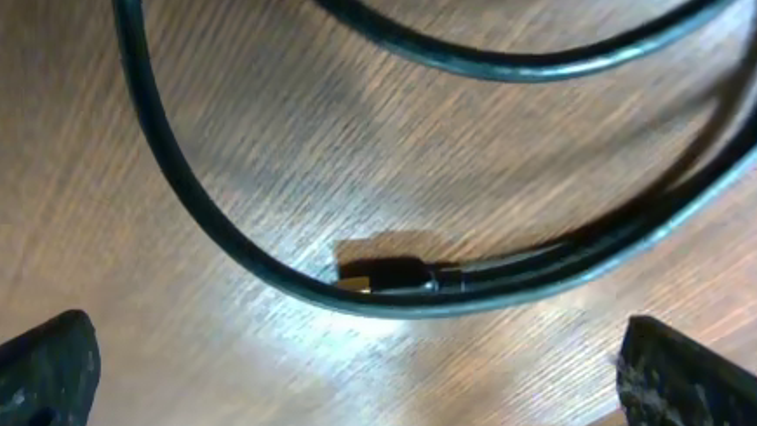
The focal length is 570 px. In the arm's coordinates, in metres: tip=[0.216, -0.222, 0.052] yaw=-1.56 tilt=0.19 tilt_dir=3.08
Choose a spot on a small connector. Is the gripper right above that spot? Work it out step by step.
Small connector: pixel (383, 277)
Going straight down, the gripper lands at: (365, 137)
Error right in the picture ≈ 0.006 m
Error up in the picture ≈ -0.053 m
Picture right, in the arm's axes = (cos(yaw), sin(yaw)) = (cos(-1.56), sin(-1.56)) = (0.011, -1.000)
Picture up, in the arm's axes = (-sin(yaw), cos(yaw)) = (1.000, 0.011)
Move = error right · picture right + error up · picture up = 0.006 · (0.011, -1.000) + (-0.053) · (1.000, 0.011) = (-0.053, -0.007) m
Target = tip + move = (0.216, -0.222) + (-0.053, -0.007) = (0.163, -0.229) m
Length of the move = √((-0.053)² + (-0.007)²) = 0.053 m
Lined up (within 0.02 m)? 0.053 ≥ 0.02, so no
